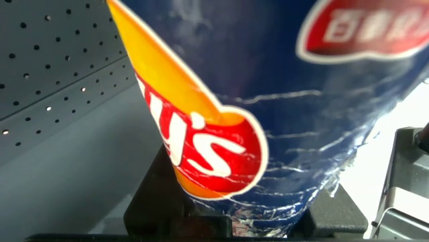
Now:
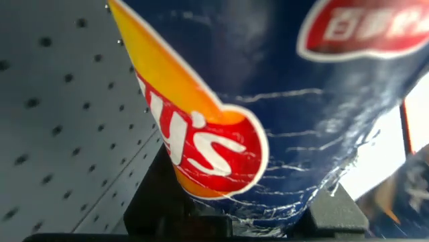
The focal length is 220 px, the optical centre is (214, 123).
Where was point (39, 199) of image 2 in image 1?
[52, 50]
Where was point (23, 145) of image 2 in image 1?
[50, 10]
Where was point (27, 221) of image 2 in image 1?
[44, 58]
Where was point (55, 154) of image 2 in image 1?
[65, 26]
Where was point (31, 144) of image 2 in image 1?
[55, 12]
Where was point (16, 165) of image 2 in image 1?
[45, 20]
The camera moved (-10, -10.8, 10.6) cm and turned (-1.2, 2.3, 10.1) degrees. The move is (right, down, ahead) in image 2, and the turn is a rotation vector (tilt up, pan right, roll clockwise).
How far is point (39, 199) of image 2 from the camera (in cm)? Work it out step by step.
Same point in image 1: (52, 50)
Lens distortion: small
Corrected for the turn = (52, 50) rotated by (1.2, -2.3, -10.1) degrees = (26, 74)
Parallax in y = 74 − 199 = -125 px
Pixels from centre = 74 − 123 = -49 px
Depth = (focal length × move down − pixels from centre × move ahead) / parallax = (220 × (-10.8) − (-49) × 10.6) / (-125) = (-2376 − (-519.4)) / (-125) = -1856.6 / (-125) = 14.9 cm
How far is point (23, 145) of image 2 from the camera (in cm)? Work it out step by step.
Same point in image 1: (50, 10)
Lens distortion: small
Corrected for the turn = (50, 10) rotated by (1.2, -2.3, -10.1) degrees = (15, 33)
Parallax in y = 33 − 145 = -112 px
Pixels from centre = 33 − 123 = -90 px
Depth = (focal length × move down − pixels from centre × move ahead) / parallax = (220 × (-10.8) − (-90) × 10.6) / (-112) = (-2376 − (-954)) / (-112) = -1422 / (-112) = 12.7 cm
